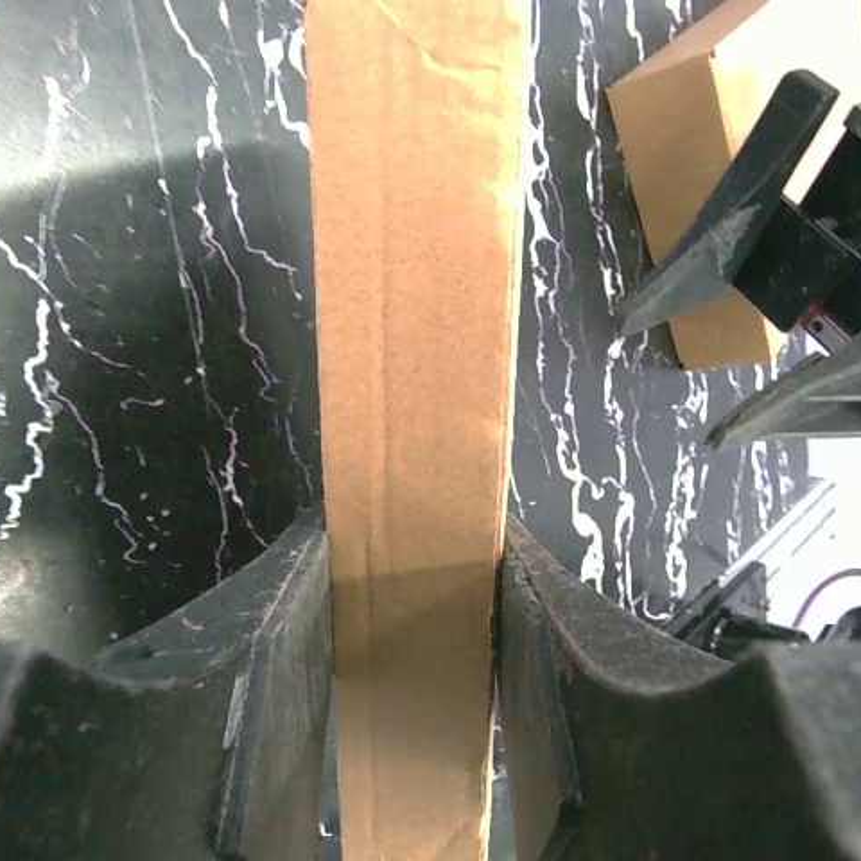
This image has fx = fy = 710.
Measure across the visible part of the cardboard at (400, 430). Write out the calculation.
True size: about 3.0 cm
Edges: (323, 430), (510, 430)
Size in pixels = 510 - 323 = 187 px
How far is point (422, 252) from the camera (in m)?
0.104
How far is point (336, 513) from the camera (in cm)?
12.0
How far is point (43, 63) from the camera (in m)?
0.194
